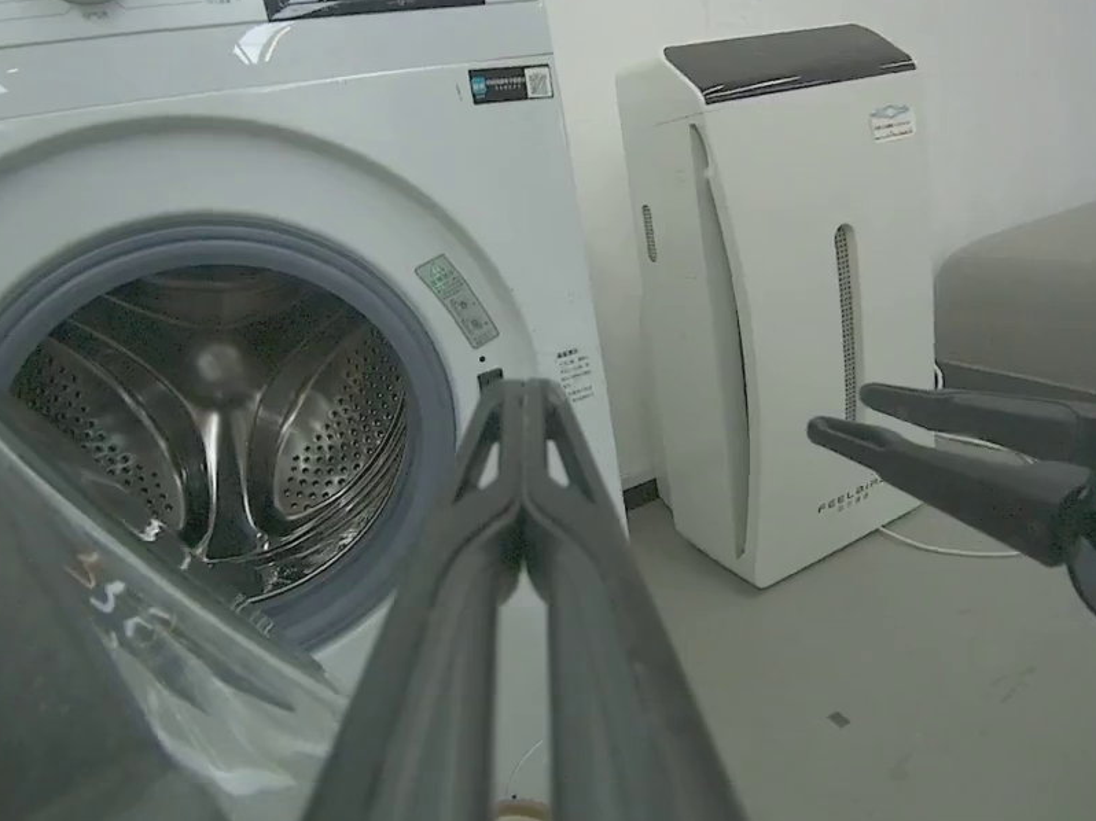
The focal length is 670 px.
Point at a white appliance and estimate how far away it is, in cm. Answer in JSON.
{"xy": [771, 133], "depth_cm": 78.6}
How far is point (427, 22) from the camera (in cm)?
46.4
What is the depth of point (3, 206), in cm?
39.1
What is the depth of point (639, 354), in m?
1.180
